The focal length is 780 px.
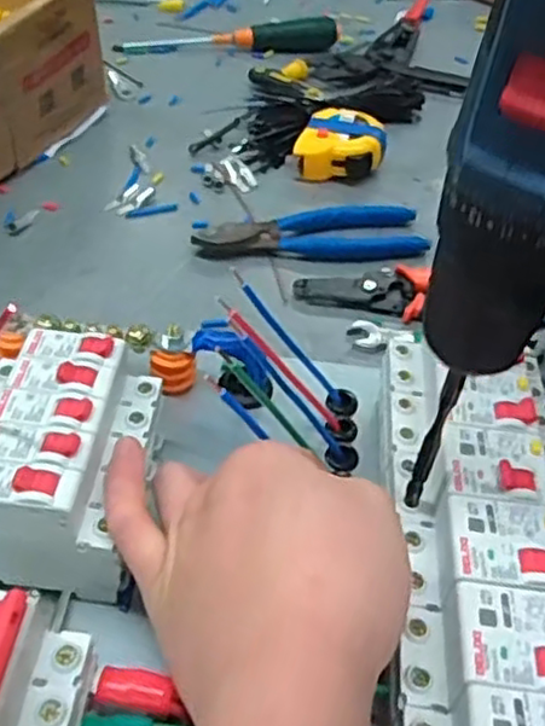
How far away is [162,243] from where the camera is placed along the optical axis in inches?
21.79

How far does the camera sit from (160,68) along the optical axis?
745mm

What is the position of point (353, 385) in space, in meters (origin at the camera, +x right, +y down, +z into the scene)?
(0.045, 0.012, 0.444)

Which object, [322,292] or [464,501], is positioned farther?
[322,292]

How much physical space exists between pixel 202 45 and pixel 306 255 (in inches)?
14.35

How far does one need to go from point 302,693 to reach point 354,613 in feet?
0.106

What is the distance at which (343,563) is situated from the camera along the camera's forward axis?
9.82 inches

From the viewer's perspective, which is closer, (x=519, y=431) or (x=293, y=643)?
(x=293, y=643)

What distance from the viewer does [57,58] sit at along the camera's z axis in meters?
0.591

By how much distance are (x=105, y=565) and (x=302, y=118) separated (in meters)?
0.453

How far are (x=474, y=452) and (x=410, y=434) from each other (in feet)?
0.126

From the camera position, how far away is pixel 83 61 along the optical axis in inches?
24.50

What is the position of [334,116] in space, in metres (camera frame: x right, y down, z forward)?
(0.051, -0.203, 0.625)

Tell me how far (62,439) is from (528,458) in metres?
0.190

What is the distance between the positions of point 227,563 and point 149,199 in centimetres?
37.7

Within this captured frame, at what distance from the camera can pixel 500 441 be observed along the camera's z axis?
0.337m

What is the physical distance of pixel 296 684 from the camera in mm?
213

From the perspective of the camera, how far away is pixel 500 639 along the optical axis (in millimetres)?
278

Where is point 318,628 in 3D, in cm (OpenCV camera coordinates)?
(1.3, 7.3, 22.8)

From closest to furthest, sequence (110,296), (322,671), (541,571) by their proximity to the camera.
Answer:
(322,671) → (541,571) → (110,296)

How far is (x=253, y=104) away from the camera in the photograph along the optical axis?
26.53 inches

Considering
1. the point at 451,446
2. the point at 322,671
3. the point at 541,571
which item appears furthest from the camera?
the point at 451,446
